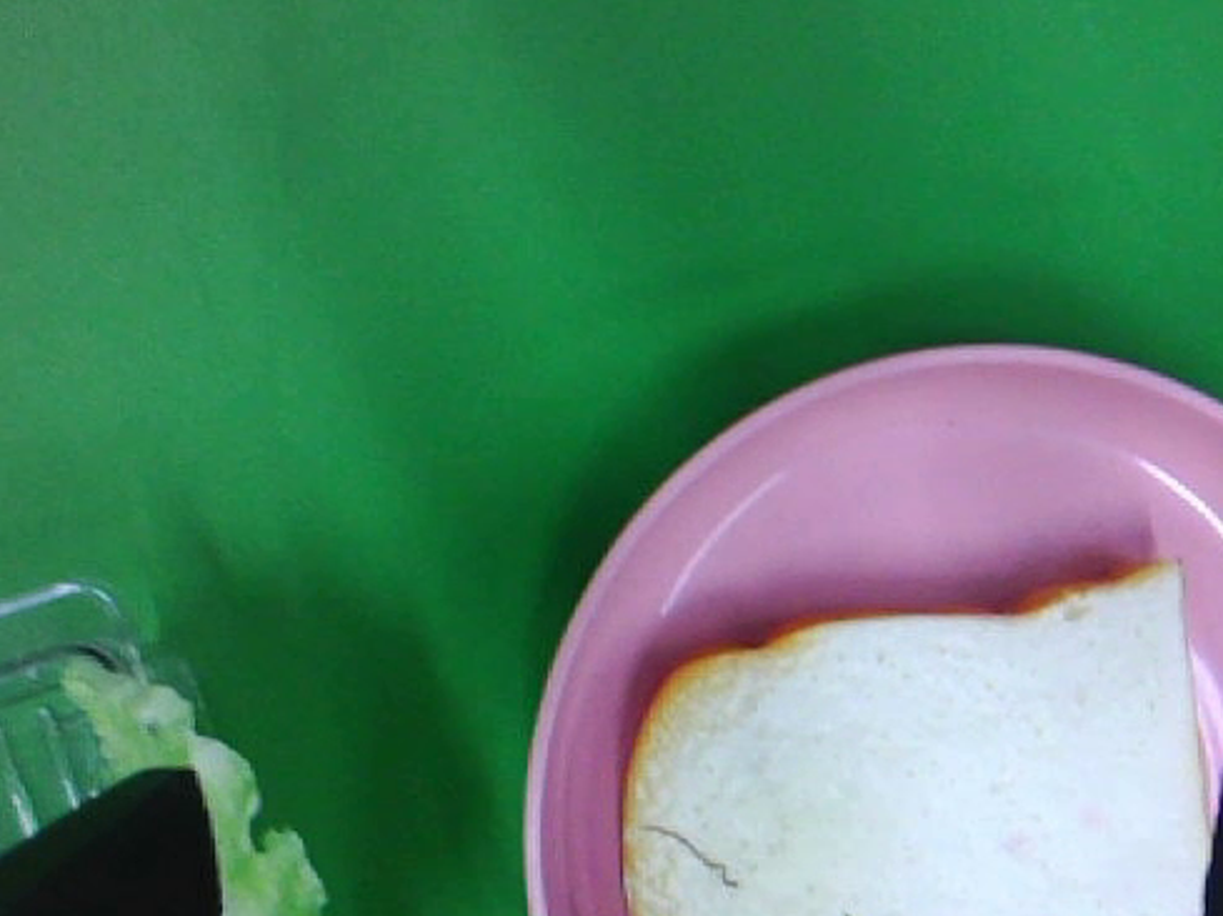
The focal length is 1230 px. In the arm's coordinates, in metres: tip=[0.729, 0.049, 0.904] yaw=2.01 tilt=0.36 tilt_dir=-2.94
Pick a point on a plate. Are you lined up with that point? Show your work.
Plate: pixel (976, 476)
Going straight down, the gripper lands at: (637, 654)
Offset right in the image ≈ 0.079 m
Offset up in the image ≈ 0.041 m
Image right, in the arm's axes = (cos(yaw), sin(yaw)) = (cos(2.01), sin(2.01)) = (-0.425, 0.905)
Image up, in the arm's axes = (-sin(yaw), cos(yaw)) = (-0.905, -0.425)
Move = offset right * image right + offset up * image up = 0.079 * (-0.425, 0.905) + 0.041 * (-0.905, -0.425) = (-0.071, 0.054) m
Target = tip + move = (0.729, 0.049) + (-0.071, 0.054) = (0.658, 0.103) m
Length of the move = sqrt((-0.071)^2 + 0.054^2) = 0.089 m
Lined up (within 0.02 m)? 0.089 >= 0.02, so no
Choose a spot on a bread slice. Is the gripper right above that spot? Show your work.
Bread slice: pixel (921, 834)
Going straight down, the gripper lands at: (637, 654)
Offset right in the image ≈ 0.063 m
Offset up in the image ≈ -0.038 m
Image right, in the arm's axes = (cos(yaw), sin(yaw)) = (cos(2.01), sin(2.01)) = (-0.425, 0.905)
Image up, in the arm's axes = (-sin(yaw), cos(yaw)) = (-0.905, -0.425)
Move = offset right * image right + offset up * image up = 0.063 * (-0.425, 0.905) + (-0.038) * (-0.905, -0.425) = (0.008, 0.073) m
Target = tip + move = (0.729, 0.049) + (0.008, 0.073) = (0.737, 0.122) m
Length of the move = sqrt(0.008^2 + 0.073^2) = 0.073 m
Lined up (within 0.02 m)? 0.073 >= 0.02, so no
